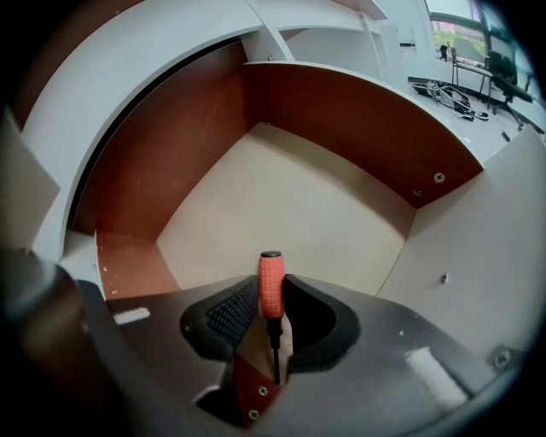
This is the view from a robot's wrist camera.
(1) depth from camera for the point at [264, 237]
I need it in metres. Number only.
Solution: 0.141
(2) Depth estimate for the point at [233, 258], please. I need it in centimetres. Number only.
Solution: 14.0
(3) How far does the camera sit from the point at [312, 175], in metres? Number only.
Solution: 0.151
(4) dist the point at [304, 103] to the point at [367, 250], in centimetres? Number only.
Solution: 17.7
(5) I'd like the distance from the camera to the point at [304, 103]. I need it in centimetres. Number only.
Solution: 11.9
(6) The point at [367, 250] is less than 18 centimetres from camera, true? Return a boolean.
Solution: true
